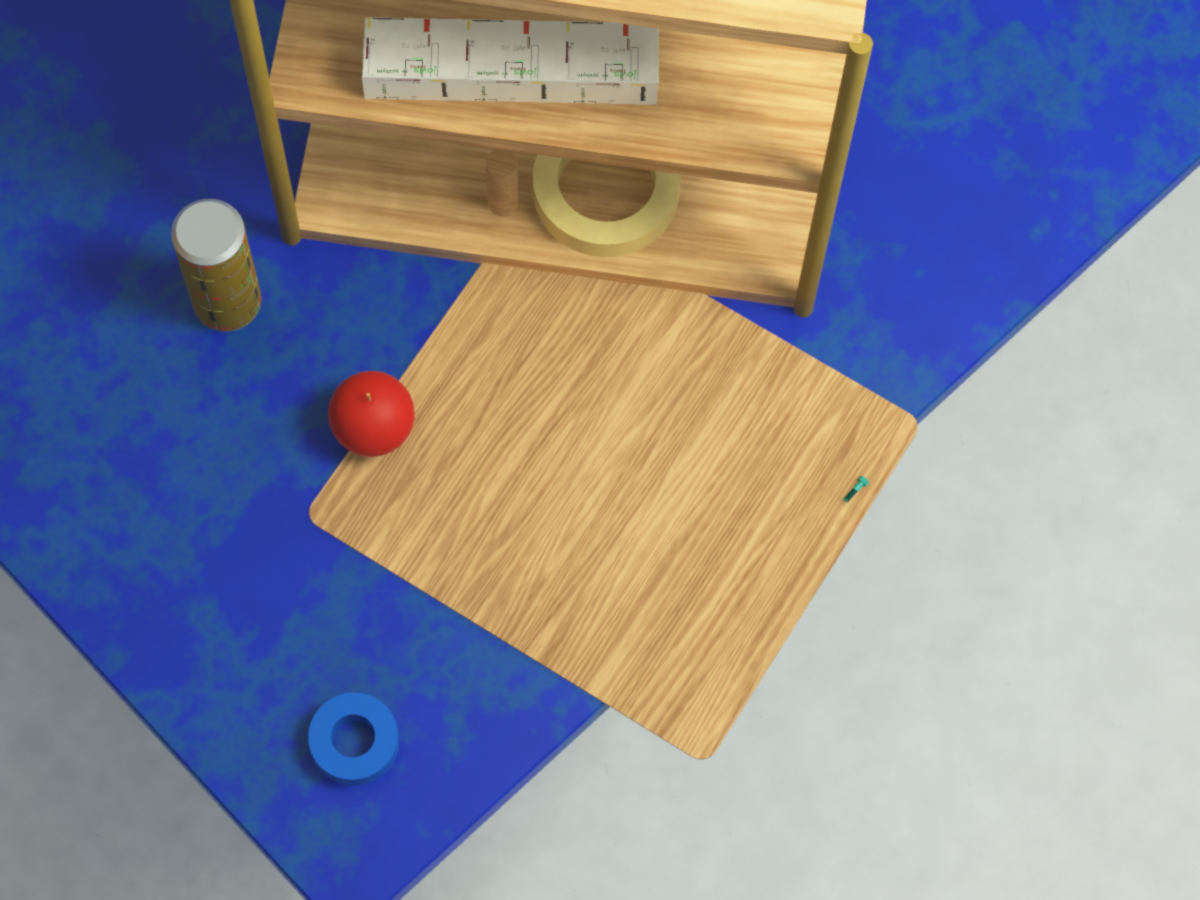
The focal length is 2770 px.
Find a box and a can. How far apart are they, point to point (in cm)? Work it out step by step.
Box: at (510, 61), depth ≈ 192.7 cm
Can: at (216, 264), depth ≈ 201.0 cm
Difference across the image ≈ 25.5 cm
Depth difference = 201.0 − 192.7 = 8.3 cm
Distance = √(difference across the image² + depth difference²) = √(25.5² + 8.3²) = 26.8 cm
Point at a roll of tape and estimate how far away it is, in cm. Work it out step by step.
Location: (344, 714)
Edges: (339, 695), (368, 782)
Size in pixels = √((368 − 339)² + (782 − 695)²) = 92 px
Real size ≈ 6.8 cm
Depth = focal length × real size ÷ size in pixels = 2770 × 6.8 ÷ 92 = 204.7 cm
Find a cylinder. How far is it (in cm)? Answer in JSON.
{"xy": [502, 182], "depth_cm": 209.2}
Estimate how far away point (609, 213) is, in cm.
215.2
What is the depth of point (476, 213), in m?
2.150
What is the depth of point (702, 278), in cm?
213.5
